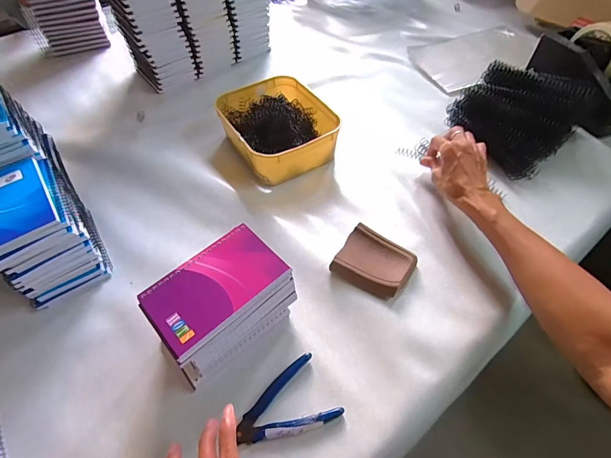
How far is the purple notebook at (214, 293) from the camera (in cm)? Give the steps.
Endpoints: (155, 331), (263, 242)
Real size ≈ 13.9 cm
Size in the image = √((263 - 155)² + (331 - 242)²) = 140 px
Focal length ≈ 350 px
Depth = focal length × real size / size in the image = 350 × 13.9 / 140 = 34.8 cm
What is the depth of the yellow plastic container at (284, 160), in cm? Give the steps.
Endpoints: (237, 152), (333, 110)
Real size ≈ 17.5 cm
Size in the image = √((333 - 237)² + (152 - 110)²) = 105 px
Depth = focal length × real size / size in the image = 350 × 17.5 / 105 = 58.3 cm
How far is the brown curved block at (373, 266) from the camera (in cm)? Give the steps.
Endpoints: (342, 246), (406, 284)
Real size ≈ 9.4 cm
Size in the image = √((406 - 342)² + (284 - 246)²) = 74 px
Depth = focal length × real size / size in the image = 350 × 9.4 / 74 = 44.5 cm
